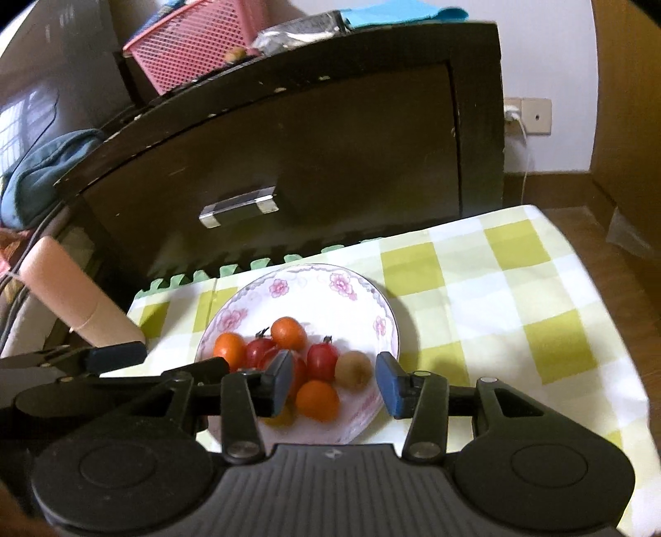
Ignore everything else; how wide is the orange fruit @ (317, 401)?

About 0.031 meters

Say which is nearer to the lens: the metal handle or the brownish round fruit @ (354, 371).

The brownish round fruit

I'd like to know which is nearer the camera: the orange fruit @ (317, 401) or the flowered plate.

The orange fruit

